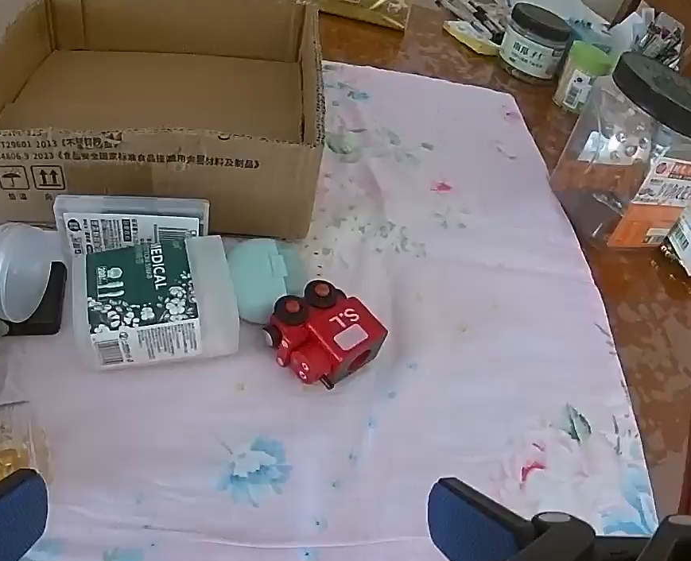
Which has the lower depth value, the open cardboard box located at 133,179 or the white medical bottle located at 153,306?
The white medical bottle.
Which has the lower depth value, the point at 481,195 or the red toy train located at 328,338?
The red toy train located at 328,338.
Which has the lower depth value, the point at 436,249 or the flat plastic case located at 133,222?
The flat plastic case located at 133,222.
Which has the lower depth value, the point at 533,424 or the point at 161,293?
The point at 161,293.
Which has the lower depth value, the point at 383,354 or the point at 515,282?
The point at 383,354.
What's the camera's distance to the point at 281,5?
500 millimetres.
